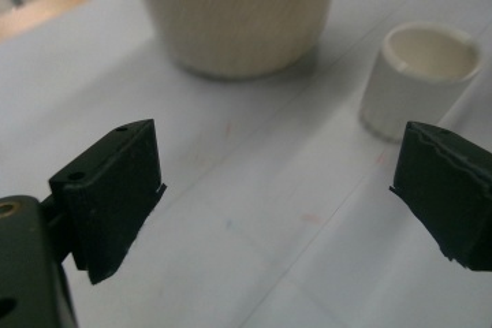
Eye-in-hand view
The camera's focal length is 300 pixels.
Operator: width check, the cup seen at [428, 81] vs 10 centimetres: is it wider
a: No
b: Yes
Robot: a: No
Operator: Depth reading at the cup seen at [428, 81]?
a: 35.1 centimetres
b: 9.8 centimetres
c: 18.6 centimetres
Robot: c: 18.6 centimetres
